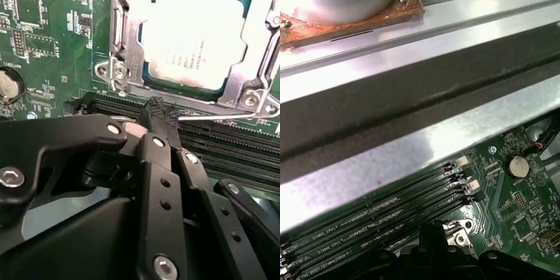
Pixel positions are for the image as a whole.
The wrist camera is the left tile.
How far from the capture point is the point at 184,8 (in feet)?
0.443

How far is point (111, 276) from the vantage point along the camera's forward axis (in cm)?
6.3

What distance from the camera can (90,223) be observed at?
0.074 m

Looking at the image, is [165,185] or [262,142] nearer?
[165,185]

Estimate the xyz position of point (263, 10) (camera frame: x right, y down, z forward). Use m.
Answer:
(0.052, -0.055, 0.128)

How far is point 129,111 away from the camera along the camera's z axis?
180 mm

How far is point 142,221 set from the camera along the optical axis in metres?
0.073

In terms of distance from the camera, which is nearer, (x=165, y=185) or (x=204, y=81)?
(x=165, y=185)

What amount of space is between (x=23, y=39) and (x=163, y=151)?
4.69 inches

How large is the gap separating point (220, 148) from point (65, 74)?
102 mm

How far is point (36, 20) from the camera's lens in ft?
0.551

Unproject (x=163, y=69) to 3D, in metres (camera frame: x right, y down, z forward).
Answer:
(0.011, -0.036, 0.154)

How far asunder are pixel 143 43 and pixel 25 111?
0.347 feet

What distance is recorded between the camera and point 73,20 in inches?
6.36

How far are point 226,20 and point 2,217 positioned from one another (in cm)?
11.8

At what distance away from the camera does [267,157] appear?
171 mm

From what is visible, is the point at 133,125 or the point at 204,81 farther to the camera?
the point at 204,81
